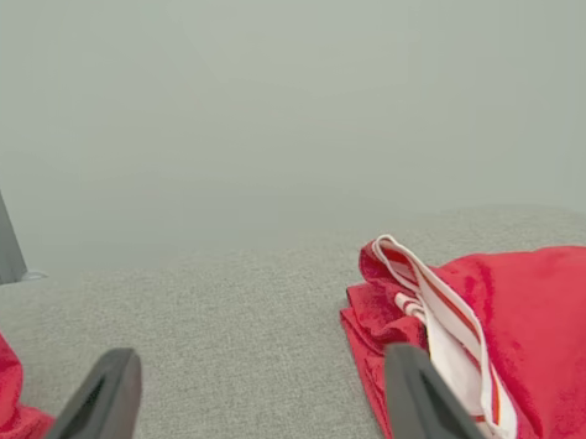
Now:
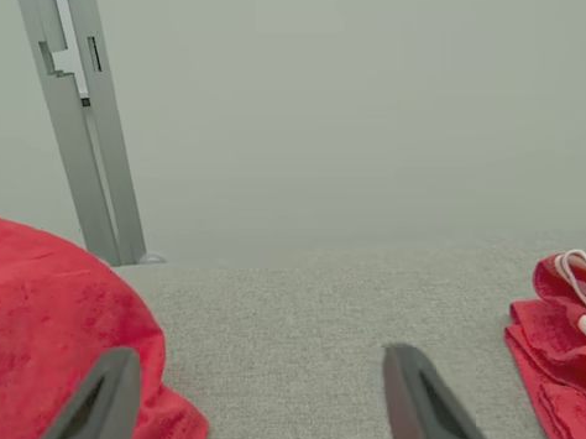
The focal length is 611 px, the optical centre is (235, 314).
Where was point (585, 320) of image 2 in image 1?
[399, 297]
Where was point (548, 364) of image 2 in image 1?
[372, 339]
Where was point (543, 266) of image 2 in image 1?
[364, 252]
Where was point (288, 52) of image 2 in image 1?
[146, 64]
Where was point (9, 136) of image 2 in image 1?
out of view
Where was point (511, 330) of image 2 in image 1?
[345, 313]
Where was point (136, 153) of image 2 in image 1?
[5, 172]
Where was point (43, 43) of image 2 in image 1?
out of view
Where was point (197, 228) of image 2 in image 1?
[76, 241]
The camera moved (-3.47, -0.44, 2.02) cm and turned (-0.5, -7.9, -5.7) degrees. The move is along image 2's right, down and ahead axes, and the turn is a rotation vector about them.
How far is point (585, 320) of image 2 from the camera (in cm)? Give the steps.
Same point in image 1: (399, 297)
Lens distortion: small
Without the rotation = (399, 297) rotated by (0.5, 7.9, 5.7) degrees = (495, 312)
Parallax in x = 495 − 585 = -90 px
Pixels from centre = 495 − 235 = 260 px
Depth = (focal length × move right − pixels from centre × move ahead) ÷ parallax = (611 × (-3.47) − 260 × 2.02) ÷ (-90) = (-2120.17 − 525.2) ÷ (-90) = -2645.37 ÷ (-90) = 29.4 cm
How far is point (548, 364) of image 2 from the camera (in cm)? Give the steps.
Same point in image 1: (372, 339)
Lens distortion: small
Without the rotation = (372, 339) rotated by (0.5, 7.9, 5.7) degrees = (461, 353)
Parallax in x = 461 − 548 = -87 px
Pixels from centre = 461 − 235 = 226 px
Depth = (focal length × move right − pixels from centre × move ahead) ÷ parallax = (611 × (-3.47) − 226 × 2.02) ÷ (-87) = (-2120.17 − 456.52) ÷ (-87) = -2576.69 ÷ (-87) = 29.6 cm
